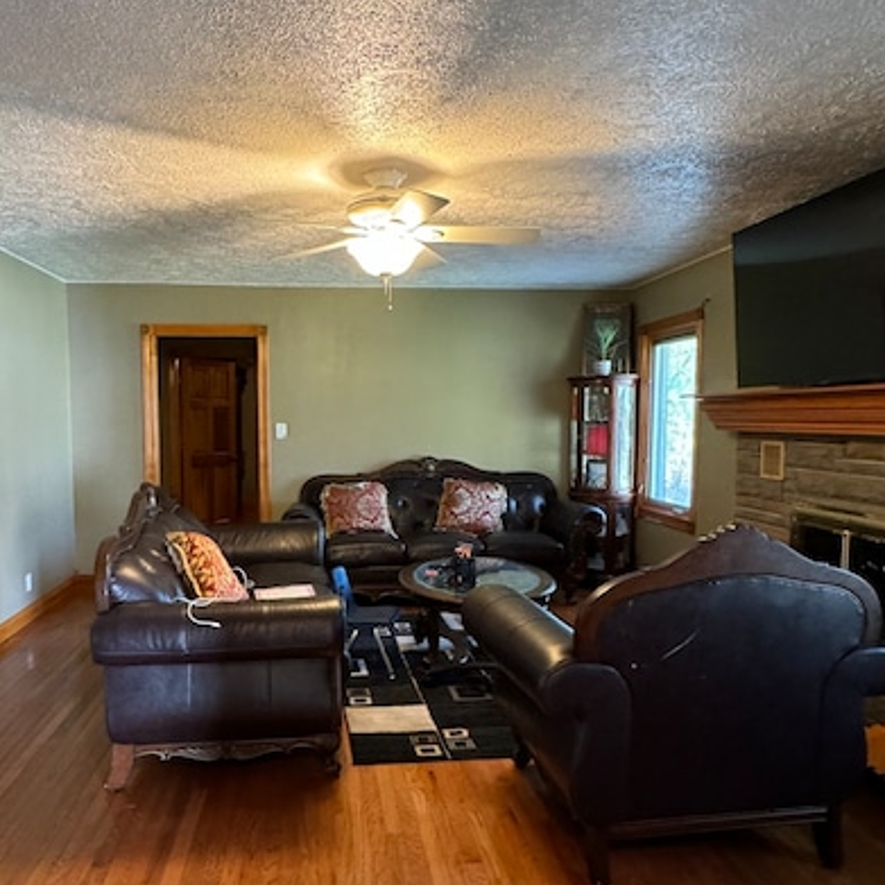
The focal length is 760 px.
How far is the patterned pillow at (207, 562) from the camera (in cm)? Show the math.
Endpoints: (176, 531), (228, 602)
Physical size ≈ 38.0 cm
Size in pixels = sqrt((228 - 176)^2 + (602 - 531)^2) = 88 px
Depth = focal length * physical size / size in pixels = 760 * 38.0 / 88 = 328.2 cm
